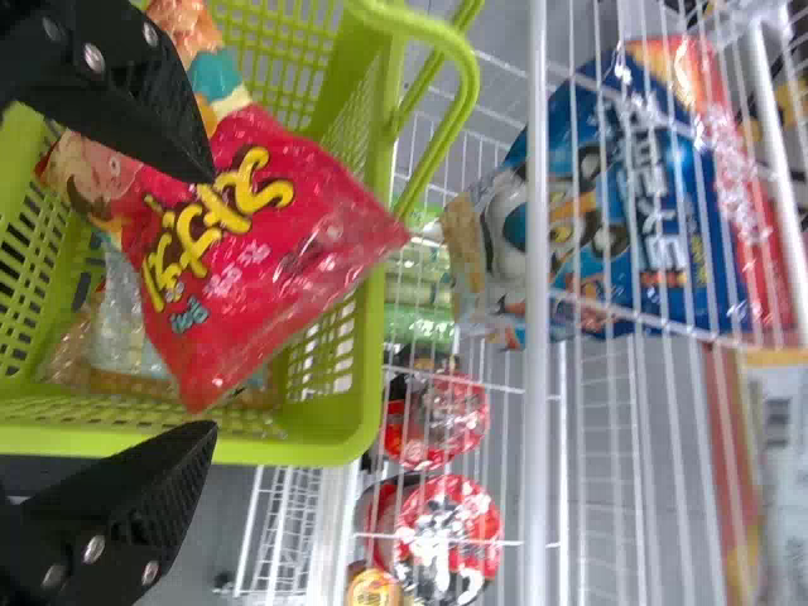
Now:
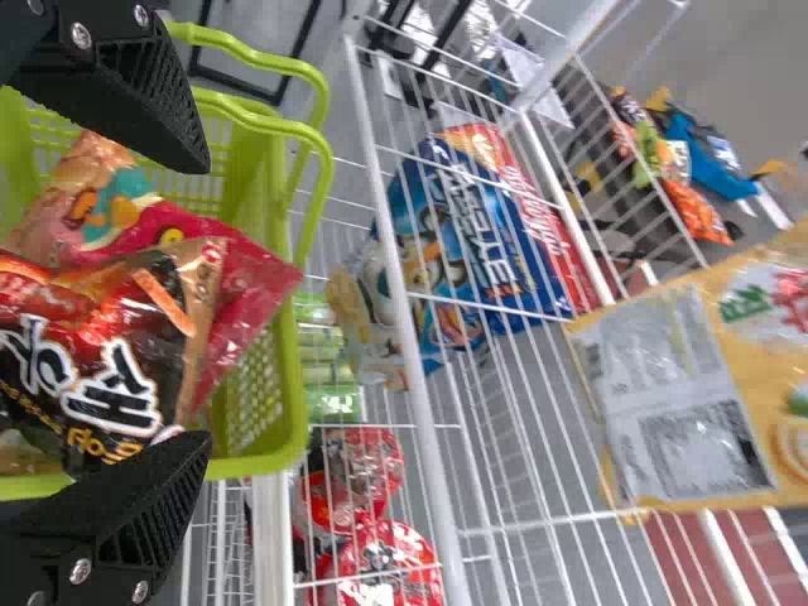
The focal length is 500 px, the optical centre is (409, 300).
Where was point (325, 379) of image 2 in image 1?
[423, 300]
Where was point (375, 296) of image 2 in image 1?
[498, 241]
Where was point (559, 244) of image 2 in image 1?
[760, 228]
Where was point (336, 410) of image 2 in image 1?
[429, 336]
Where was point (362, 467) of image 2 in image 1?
[444, 417]
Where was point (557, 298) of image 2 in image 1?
[739, 302]
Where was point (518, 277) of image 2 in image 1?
[693, 264]
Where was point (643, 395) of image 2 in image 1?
out of view
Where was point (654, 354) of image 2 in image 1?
out of view
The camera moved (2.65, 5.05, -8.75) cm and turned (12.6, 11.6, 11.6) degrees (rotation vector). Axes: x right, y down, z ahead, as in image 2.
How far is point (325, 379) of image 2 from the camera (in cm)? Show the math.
Match in image 1: (423, 300)
Lens distortion: small
Without the rotation = (423, 300) rotated by (-12.6, -11.6, -11.6) degrees = (331, 420)
Disparity in y = 420 − 379 = 41 px
Pixels from centre = 420 − 300 = 120 px
Depth = (focal length × move down − pixels from centre × move ahead) / disparity = (500 × 5.05 − 120 × (-8.75)) / 41 = (2525 − (-1050)) / 41 = 3575 / 41 = 87.2 cm
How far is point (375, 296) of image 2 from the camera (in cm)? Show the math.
Match in image 1: (498, 241)
Lens distortion: small
Without the rotation = (498, 241) rotated by (-12.6, -11.6, -11.6) degrees = (394, 345)
Disparity in y = 345 − 296 = 49 px
Pixels from centre = 345 − 300 = 45 px
Depth = (focal length × move down − pixels from centre × move ahead) / disparity = (500 × 5.05 − 45 × (-8.75)) / 49 = (2525 − (-393.75)) / 49 = 2918.75 / 49 = 59.6 cm
